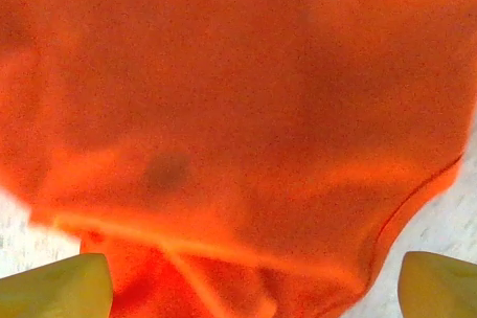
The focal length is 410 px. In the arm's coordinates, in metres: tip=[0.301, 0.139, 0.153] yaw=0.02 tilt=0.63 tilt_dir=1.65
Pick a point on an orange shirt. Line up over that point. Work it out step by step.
Orange shirt: at (226, 76)
Spot straight below the gripper: (263, 228)
Offset right in the image ~ -0.021 m
Offset up in the image ~ 0.086 m
Image right, in the arm's axes = (cos(yaw), sin(yaw)) = (cos(0.02), sin(0.02)) = (1.000, 0.020)
Image up, in the arm's axes = (-sin(yaw), cos(yaw)) = (-0.020, 1.000)
Move = offset right * image right + offset up * image up = -0.021 * (1.000, 0.020) + 0.086 * (-0.020, 1.000) = (-0.023, 0.086) m
Goal = tip + move = (0.301, 0.139) + (-0.023, 0.086) = (0.278, 0.225) m
Length of the move = sqrt((-0.023)**2 + 0.086**2) = 0.089 m
Lined up before the move (within 0.02 m)? 0.089 >= 0.02, so no
